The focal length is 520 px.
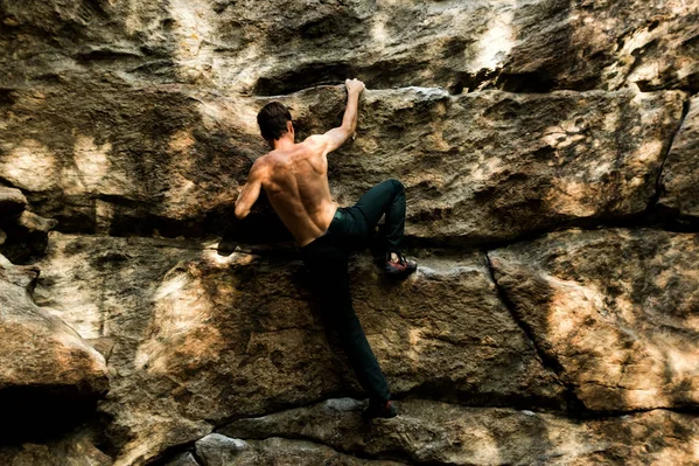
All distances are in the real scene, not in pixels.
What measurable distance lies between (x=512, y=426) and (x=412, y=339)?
3.57 ft

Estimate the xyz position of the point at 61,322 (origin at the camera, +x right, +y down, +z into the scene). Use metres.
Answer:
(-2.31, 0.72, 4.12)

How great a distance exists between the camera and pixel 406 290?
4622 mm

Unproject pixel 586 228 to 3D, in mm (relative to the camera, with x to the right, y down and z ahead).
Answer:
(2164, -43, 4713)

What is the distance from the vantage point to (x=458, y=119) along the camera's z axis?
497cm

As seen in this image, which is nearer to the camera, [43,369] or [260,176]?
[43,369]

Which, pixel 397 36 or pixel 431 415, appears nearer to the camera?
pixel 431 415

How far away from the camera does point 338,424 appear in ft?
14.6

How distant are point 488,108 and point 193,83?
2.94m

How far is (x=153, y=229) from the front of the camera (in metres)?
4.74

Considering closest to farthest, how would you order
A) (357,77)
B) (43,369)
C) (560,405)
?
(43,369), (560,405), (357,77)

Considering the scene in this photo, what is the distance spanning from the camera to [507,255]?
4.72m

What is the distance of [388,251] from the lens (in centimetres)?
453

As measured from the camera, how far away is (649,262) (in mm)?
4523

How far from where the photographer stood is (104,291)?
4518 millimetres

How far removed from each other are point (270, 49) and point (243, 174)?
1.57 m

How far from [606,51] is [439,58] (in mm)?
1562

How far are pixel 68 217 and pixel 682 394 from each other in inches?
214

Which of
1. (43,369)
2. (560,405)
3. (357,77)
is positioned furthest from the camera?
(357,77)

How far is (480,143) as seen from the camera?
4.89 meters

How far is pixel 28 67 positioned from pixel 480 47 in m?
4.30

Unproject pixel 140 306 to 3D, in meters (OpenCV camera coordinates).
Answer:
(-1.83, 0.64, 4.51)

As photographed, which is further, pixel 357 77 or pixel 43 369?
pixel 357 77
